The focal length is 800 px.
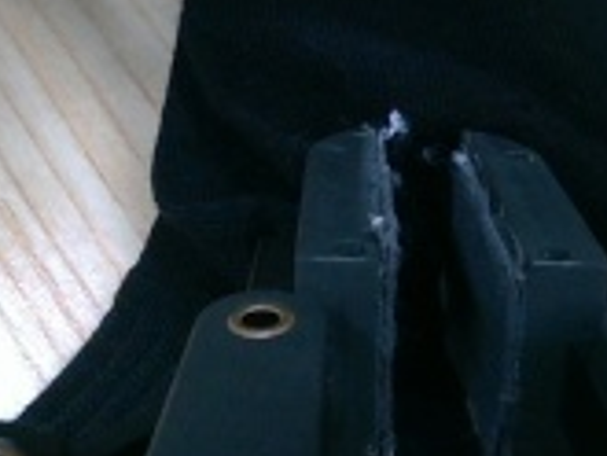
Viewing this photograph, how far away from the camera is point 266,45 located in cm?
10.5

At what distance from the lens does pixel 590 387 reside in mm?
67

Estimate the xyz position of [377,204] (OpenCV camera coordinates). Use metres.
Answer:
(0.008, -0.002, 0.081)

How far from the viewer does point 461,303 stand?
91 millimetres

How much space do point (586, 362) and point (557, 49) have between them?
0.147 ft

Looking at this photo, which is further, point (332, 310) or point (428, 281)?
point (428, 281)

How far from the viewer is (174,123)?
0.116m

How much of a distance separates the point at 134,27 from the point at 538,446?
0.105 metres

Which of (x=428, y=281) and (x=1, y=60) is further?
(x=1, y=60)

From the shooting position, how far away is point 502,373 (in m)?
0.075

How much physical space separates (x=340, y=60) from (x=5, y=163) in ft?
0.220

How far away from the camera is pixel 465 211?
8.9cm

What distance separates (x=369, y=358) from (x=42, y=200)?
79 millimetres

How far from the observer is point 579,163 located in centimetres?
9.9

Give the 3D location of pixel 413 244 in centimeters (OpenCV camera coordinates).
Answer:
(1.4, 0.2, 10.0)

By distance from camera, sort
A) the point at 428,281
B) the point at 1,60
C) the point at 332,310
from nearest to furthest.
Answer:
the point at 332,310, the point at 428,281, the point at 1,60

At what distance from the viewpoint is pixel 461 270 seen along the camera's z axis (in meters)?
0.091

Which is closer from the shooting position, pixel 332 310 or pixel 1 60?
pixel 332 310

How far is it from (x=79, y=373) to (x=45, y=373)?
0.022 metres

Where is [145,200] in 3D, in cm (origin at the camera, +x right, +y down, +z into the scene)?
(-2.6, -0.5, 13.4)

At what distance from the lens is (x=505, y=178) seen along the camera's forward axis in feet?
0.278

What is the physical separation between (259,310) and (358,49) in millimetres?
44

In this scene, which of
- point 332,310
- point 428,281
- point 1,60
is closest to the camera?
point 332,310
